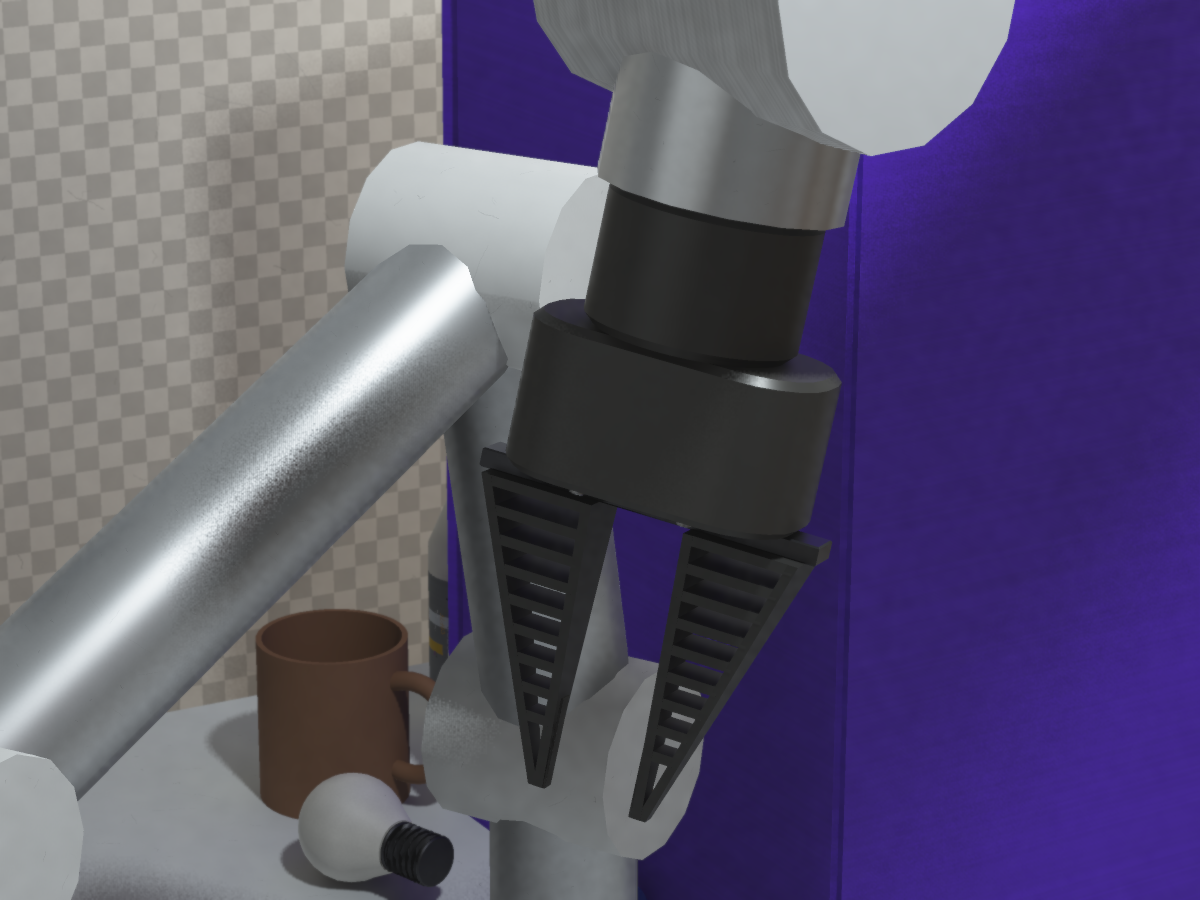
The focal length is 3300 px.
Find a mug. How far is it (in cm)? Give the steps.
Position in the image: (333, 703)
Endpoints: (258, 716), (408, 711)
Apparent size = √((408 - 258)² + (716 - 711)²) = 150 px
Actual size ≈ 7.6 cm
Depth = focal length × actual size / apparent size = 3300 × 7.6 / 150 = 167.2 cm
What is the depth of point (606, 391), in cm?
94.3
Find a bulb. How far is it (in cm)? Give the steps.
Position in the image: (368, 834)
Endpoints: (298, 824), (434, 832)
Apparent size = √((434 - 298)² + (832 - 824)²) = 136 px
Actual size ≈ 6.8 cm
Depth = focal length × actual size / apparent size = 3300 × 6.8 / 136 = 165.0 cm
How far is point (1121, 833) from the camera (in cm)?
147.1
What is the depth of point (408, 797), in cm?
169.4
